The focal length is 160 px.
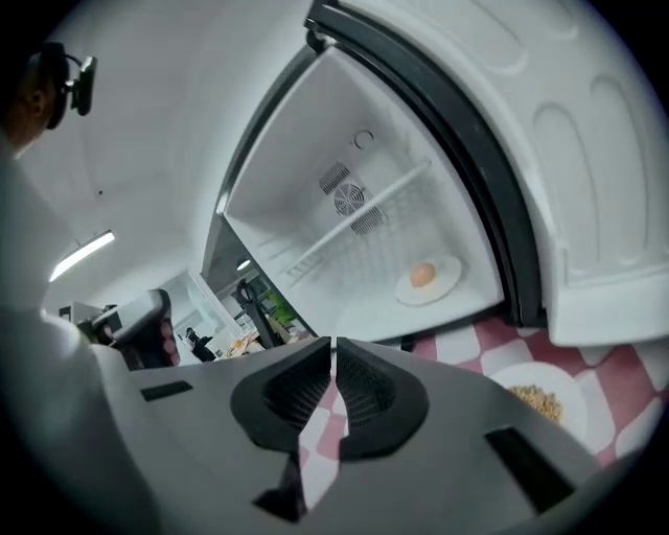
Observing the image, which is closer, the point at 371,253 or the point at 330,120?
the point at 330,120

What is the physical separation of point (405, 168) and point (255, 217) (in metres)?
0.383

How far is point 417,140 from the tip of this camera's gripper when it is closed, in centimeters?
23.6

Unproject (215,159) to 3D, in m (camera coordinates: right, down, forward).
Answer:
(-1.242, -1.086, 1.229)

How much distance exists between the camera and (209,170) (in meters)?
1.341

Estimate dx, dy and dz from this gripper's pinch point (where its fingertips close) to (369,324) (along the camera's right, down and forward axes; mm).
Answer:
(87, 90, 247)

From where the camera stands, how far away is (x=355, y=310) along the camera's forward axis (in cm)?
44.6

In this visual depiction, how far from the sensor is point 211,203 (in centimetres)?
156.1

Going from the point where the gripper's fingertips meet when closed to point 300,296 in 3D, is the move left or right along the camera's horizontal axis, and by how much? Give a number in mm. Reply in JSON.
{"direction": "left", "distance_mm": 80}

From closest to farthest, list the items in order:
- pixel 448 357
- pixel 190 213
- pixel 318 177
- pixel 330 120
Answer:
1. pixel 448 357
2. pixel 330 120
3. pixel 318 177
4. pixel 190 213

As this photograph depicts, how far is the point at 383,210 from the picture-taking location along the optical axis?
0.387 meters

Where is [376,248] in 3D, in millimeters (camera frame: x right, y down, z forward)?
(118, -44, 441)

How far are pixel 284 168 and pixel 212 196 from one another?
6.150 feet

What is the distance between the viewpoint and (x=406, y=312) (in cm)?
30.0

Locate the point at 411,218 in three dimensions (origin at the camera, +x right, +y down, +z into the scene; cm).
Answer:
(19.1, -11.3, 36.8)

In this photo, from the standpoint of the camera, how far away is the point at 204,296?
256.2 cm

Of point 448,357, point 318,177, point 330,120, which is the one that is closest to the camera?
point 448,357

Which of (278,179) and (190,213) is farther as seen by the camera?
(190,213)

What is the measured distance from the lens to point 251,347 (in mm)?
1293

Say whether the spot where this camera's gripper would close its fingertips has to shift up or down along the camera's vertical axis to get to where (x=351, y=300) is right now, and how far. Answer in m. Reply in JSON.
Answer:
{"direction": "down", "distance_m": 0.067}

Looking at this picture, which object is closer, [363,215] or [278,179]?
[278,179]

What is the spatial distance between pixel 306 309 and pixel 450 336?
318 millimetres

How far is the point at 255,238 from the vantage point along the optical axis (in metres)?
0.354

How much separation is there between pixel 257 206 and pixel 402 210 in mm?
371

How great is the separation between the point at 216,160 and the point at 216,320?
3.000m

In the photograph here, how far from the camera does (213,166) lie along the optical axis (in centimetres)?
128.6

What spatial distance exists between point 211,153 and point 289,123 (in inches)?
73.30
